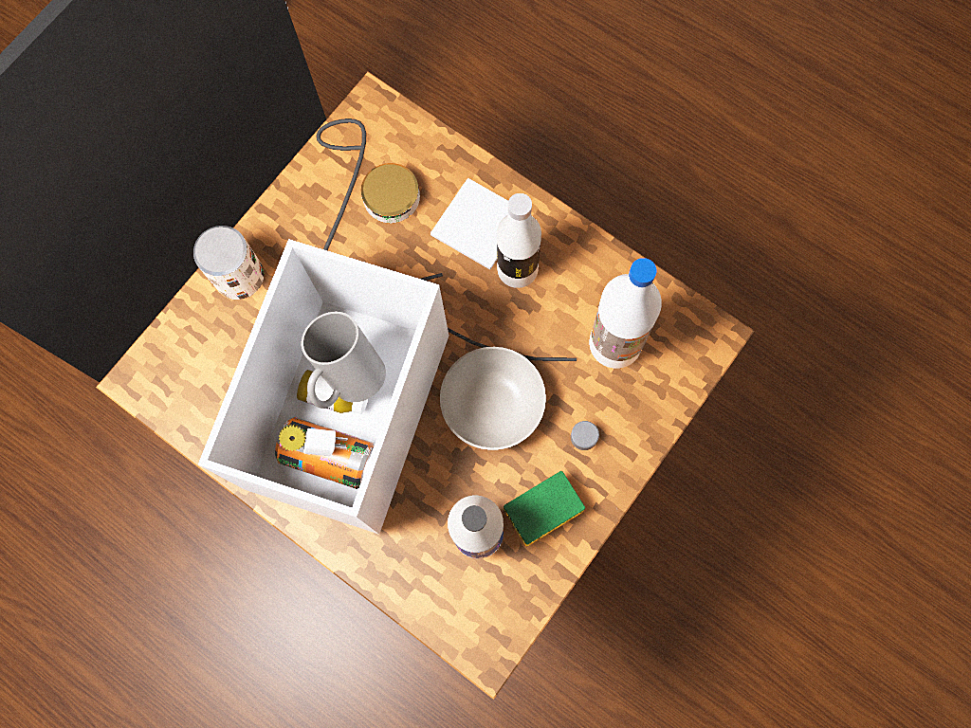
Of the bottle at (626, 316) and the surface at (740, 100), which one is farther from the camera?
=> The surface at (740, 100).
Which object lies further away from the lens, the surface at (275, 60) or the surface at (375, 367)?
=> The surface at (275, 60) sits farther back.
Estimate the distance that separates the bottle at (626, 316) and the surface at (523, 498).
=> I get 1.0 feet.
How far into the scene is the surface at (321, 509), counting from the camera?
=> The depth is 4.1 feet.
